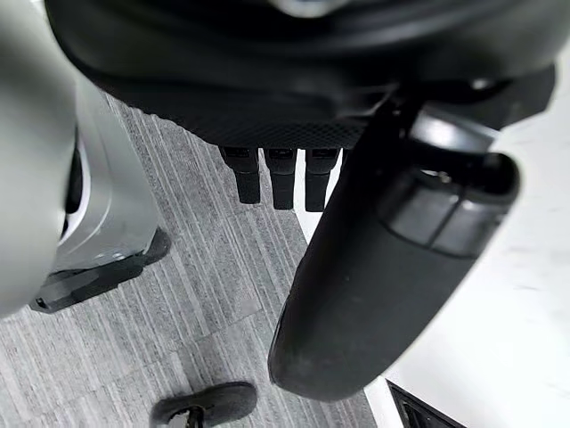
how far away is the spot at (256, 342) from the camera in this shot
a. 32 cm
b. 57 cm
c. 18 cm
-> b.
how far apart the spot at (90, 399) and the grey floor near (177, 295)
a. 11 cm
b. 23 cm
-> b.
Which of the spot at (355, 327) and the spot at (90, 399) is the camera farther from?
a. the spot at (90, 399)
b. the spot at (355, 327)
-> a.
Determine whether the grey floor near (177, 295) is positioned at a distance of less than 100 cm from the camera.
a. No
b. Yes
-> b.
Compared with the spot at (31, 335), is the spot at (27, 38) closer to the camera?
a. Yes
b. No
-> a.
the camera and the spot at (282, 401) less than 40 cm apart?
a. No
b. Yes
-> a.
Guess how far the spot at (244, 309) is from the lens.
a. 121 cm
b. 253 cm
c. 57 cm
d. 533 cm
-> c.
